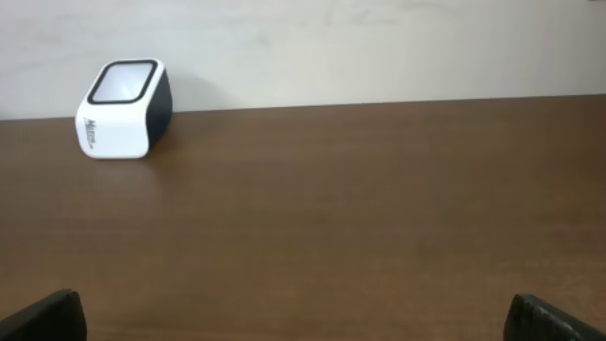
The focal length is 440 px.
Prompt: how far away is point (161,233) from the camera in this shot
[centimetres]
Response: Around 40.0 centimetres.

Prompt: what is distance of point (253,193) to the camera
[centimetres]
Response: I'd say 44.8 centimetres.

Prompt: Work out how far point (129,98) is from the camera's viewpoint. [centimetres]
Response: About 51.7 centimetres.

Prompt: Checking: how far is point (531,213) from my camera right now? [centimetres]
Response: I'd estimate 39.4 centimetres.

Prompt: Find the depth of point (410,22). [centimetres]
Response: Around 57.1 centimetres.

